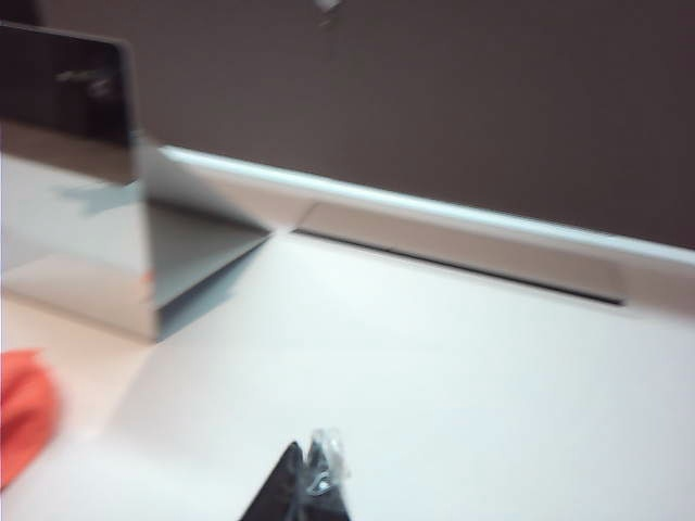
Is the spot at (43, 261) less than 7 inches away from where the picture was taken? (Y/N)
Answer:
N
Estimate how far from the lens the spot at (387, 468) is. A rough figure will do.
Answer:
~13 inches
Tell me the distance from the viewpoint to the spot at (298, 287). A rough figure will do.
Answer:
~20 inches
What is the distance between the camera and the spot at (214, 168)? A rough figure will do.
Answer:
~29 inches
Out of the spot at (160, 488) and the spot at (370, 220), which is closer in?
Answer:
The spot at (160, 488)
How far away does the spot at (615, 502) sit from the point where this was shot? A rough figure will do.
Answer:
~13 inches
